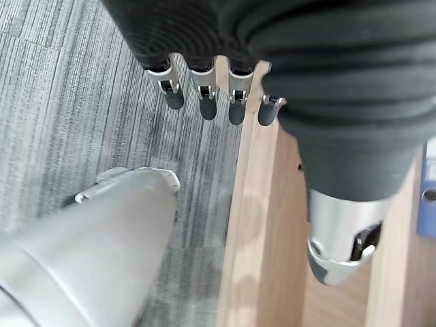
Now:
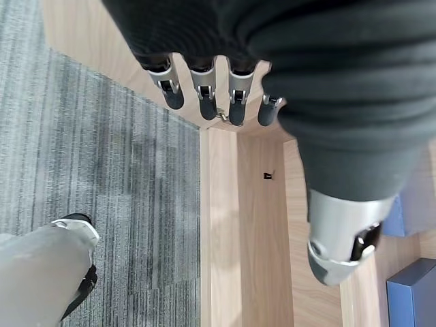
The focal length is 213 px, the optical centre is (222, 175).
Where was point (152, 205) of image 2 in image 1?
[194, 175]
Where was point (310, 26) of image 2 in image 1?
on the gripper
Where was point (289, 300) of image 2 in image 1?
[302, 285]
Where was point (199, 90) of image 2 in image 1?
on the gripper
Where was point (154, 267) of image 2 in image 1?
[188, 229]
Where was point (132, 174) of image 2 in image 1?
[181, 145]
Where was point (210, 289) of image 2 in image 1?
[234, 258]
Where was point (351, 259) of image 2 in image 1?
on the gripper
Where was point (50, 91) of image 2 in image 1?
[123, 58]
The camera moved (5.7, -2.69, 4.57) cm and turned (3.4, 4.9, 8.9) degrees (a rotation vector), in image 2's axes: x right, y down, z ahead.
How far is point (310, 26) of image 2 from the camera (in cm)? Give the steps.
Same point in image 1: it moves with the camera, so can't triangulate
Depth: about 4.9 cm
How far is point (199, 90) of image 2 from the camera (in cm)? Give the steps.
Same point in image 1: it moves with the camera, so can't triangulate
Depth: about 15.7 cm
